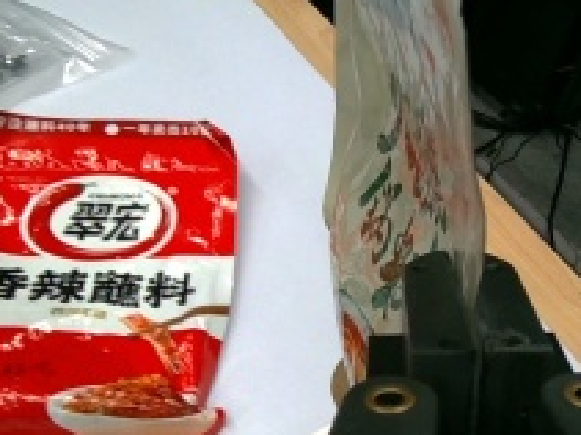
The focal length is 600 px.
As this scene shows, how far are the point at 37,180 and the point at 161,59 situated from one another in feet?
0.579

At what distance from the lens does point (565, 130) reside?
170.1 centimetres

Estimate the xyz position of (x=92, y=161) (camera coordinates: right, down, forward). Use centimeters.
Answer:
(-12.1, -3.4, 41.0)

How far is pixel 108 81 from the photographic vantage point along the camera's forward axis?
1.652ft

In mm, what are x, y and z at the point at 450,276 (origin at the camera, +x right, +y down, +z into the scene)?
(27, 10, 97)

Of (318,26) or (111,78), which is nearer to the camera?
(111,78)

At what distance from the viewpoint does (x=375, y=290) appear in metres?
0.154

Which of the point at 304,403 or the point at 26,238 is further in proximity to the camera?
the point at 26,238

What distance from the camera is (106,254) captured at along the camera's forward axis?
1.225ft

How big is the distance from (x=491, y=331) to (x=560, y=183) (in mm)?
1634

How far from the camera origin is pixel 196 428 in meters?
0.296

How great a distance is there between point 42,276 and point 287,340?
138mm

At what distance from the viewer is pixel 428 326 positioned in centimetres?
8.1

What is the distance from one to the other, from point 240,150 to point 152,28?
0.567 ft

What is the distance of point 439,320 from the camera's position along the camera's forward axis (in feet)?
0.271

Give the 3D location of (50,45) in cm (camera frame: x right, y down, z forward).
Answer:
(-17.7, -13.0, 50.6)

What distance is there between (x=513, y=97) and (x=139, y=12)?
1.298m

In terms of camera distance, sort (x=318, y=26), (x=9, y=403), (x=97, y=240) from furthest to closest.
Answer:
(x=318, y=26), (x=97, y=240), (x=9, y=403)

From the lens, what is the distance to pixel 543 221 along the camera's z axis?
4.707ft

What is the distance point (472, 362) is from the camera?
7.4 centimetres

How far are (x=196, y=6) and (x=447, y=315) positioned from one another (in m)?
0.565

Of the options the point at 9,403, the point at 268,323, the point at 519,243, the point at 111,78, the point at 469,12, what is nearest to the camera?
the point at 9,403

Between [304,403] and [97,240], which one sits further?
[97,240]
